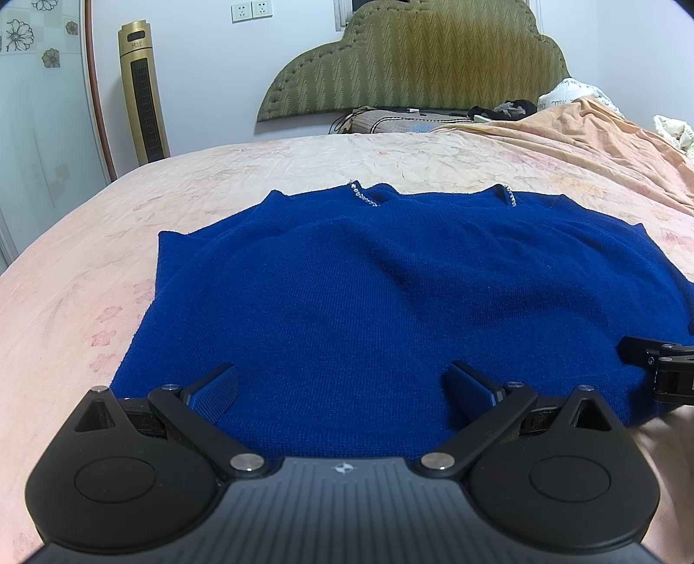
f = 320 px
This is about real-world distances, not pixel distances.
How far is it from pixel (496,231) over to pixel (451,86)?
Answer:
148.2 centimeters.
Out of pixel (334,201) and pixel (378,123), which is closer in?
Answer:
Pixel (334,201).
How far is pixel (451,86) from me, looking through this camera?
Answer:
130.1 centimeters.
